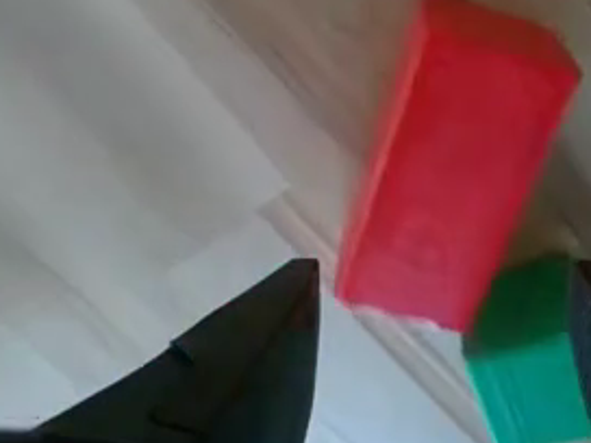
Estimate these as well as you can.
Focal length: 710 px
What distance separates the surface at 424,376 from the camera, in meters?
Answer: 0.193 m
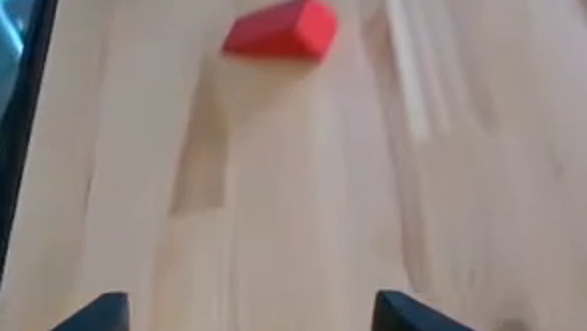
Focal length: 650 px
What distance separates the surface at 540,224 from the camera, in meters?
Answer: 0.283 m
